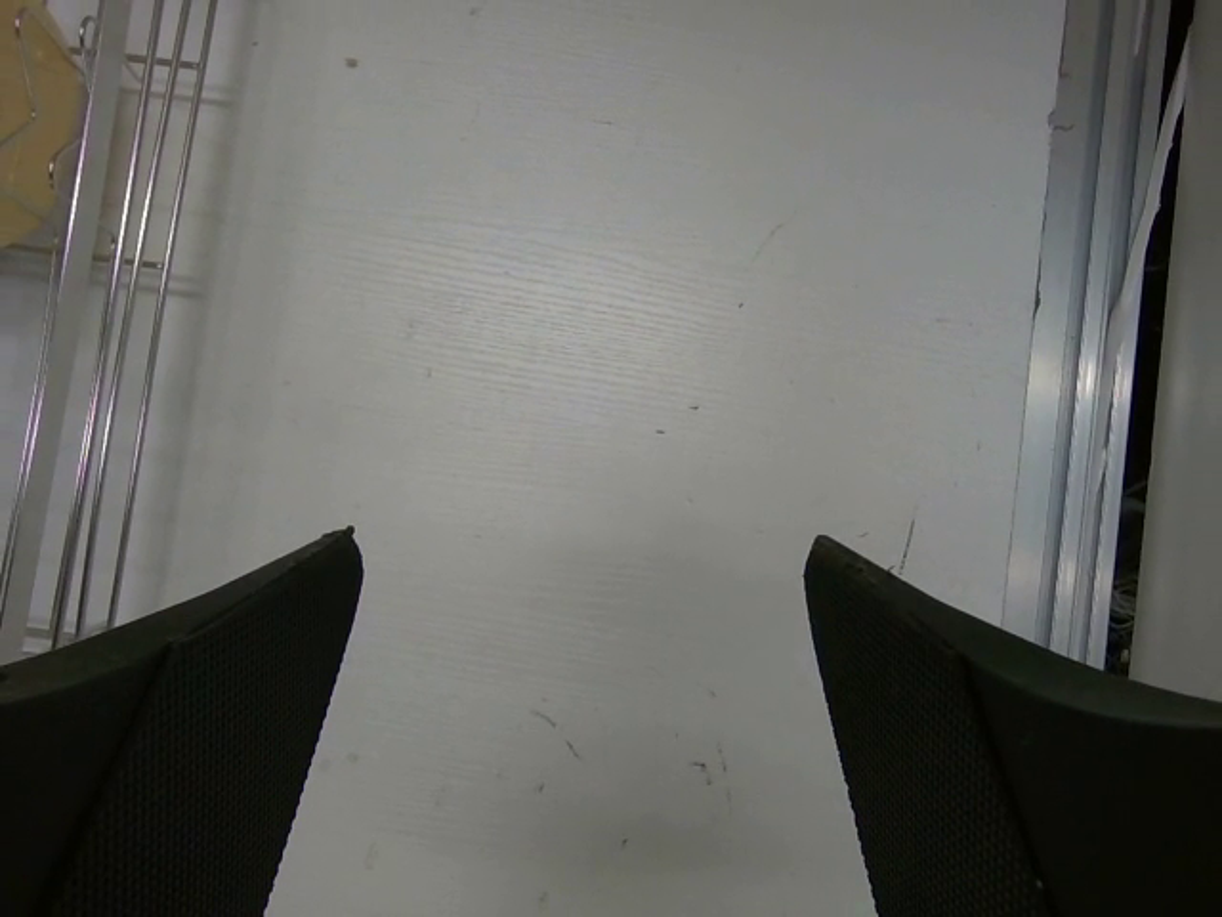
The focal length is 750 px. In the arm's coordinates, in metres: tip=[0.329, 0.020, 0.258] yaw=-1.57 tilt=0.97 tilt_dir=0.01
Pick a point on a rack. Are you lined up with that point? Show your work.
Rack: at (100, 266)
Spot straight below the gripper: (608, 542)
Error right in the picture: about -0.279 m
Error up in the picture: about 0.146 m
Picture right, in the arm's axes = (cos(yaw), sin(yaw)) = (cos(-1.57), sin(-1.57)) = (0.001, -1.000)
Picture up, in the arm's axes = (-sin(yaw), cos(yaw)) = (1.000, 0.001)
Move = error right * picture right + error up * picture up = -0.279 * (0.001, -1.000) + 0.146 * (1.000, 0.001) = (0.146, 0.279) m
Target = tip + move = (0.329, 0.020) + (0.146, 0.279) = (0.475, 0.299) m
Distance to move = sqrt(0.146^2 + 0.279^2) = 0.315 m
Lined up (within 0.02 m)? 0.315 >= 0.02, so no
